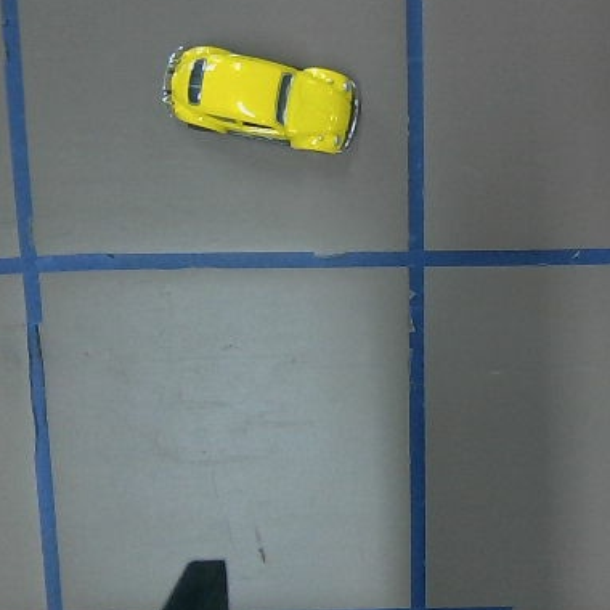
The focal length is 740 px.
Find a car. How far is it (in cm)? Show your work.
Position in the image: (220, 92)
Edge pixels: (163, 79), (357, 117)
Apparent size = √((357 − 163)² + (117 − 79)²) = 198 px
Actual size ≈ 12.0 cm
Depth = focal length × actual size / apparent size = 740 × 12.0 / 198 = 44.8 cm
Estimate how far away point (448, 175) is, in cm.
46.4
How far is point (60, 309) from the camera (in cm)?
46.9
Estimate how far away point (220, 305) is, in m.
0.472
